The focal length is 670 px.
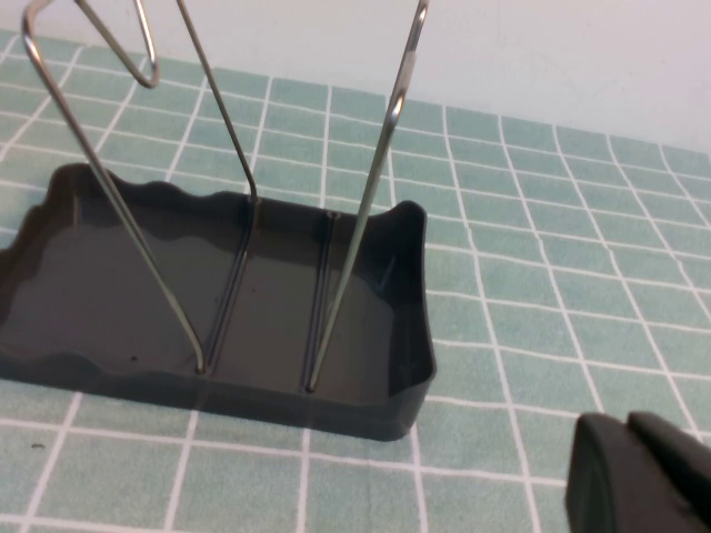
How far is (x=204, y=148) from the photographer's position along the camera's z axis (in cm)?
48.0

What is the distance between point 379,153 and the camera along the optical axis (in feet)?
0.76

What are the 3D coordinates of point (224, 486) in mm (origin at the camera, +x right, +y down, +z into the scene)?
(-53, 86, 281)

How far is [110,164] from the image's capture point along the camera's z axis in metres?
0.44

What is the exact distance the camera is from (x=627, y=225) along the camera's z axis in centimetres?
52.9

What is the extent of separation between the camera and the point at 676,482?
0.297ft

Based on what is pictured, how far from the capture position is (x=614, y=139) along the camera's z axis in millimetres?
649

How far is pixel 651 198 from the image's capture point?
57.4cm

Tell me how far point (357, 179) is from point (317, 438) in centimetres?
23.7

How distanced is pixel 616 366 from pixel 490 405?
0.316ft

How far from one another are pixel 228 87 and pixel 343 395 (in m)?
0.33

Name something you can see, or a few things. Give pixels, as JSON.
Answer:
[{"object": "rack", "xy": [367, 401]}]

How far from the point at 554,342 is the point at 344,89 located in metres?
0.32

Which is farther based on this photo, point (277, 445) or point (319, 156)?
point (319, 156)

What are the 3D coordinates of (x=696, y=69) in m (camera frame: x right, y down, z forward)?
(0.309, -0.192, 0.614)

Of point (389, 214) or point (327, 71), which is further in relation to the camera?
point (327, 71)

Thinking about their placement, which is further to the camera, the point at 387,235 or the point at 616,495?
the point at 387,235

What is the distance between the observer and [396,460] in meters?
0.31
